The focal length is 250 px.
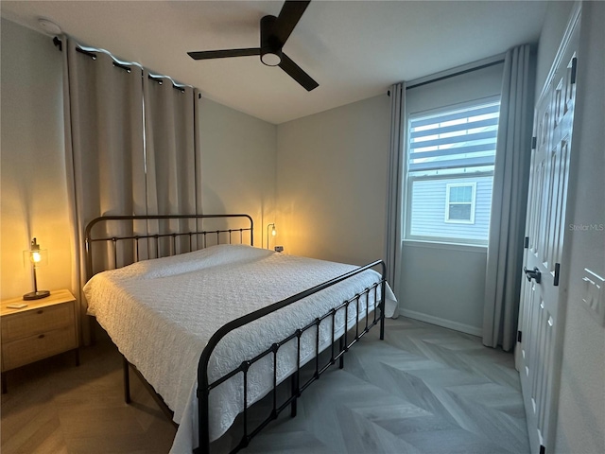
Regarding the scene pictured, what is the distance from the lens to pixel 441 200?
9.30ft

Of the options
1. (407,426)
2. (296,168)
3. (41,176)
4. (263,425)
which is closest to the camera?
(263,425)

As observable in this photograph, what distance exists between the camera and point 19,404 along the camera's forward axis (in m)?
1.67

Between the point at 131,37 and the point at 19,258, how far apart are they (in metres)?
2.01

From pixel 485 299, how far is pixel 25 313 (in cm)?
383

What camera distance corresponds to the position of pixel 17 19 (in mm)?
1894

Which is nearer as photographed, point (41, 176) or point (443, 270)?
point (41, 176)

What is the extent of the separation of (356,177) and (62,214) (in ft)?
10.2

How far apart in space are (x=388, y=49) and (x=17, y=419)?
3.82 m

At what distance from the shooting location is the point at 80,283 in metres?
2.19

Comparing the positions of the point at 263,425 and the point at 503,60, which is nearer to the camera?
the point at 263,425

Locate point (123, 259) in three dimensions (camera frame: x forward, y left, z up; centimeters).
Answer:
(244, 175, -32)

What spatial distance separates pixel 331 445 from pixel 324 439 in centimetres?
5

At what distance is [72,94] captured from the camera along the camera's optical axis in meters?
2.09

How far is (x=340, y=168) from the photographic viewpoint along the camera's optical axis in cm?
349

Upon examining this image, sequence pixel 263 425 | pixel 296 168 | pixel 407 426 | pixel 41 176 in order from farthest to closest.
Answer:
1. pixel 296 168
2. pixel 41 176
3. pixel 407 426
4. pixel 263 425

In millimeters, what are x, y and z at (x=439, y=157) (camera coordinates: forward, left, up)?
(2820, -1540, 783)

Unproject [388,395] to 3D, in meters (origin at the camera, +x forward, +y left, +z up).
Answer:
(1.79, -0.62, -1.21)

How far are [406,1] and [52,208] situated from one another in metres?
3.19

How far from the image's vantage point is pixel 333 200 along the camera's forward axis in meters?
3.60

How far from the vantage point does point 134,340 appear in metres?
1.46

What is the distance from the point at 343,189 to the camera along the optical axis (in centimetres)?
349
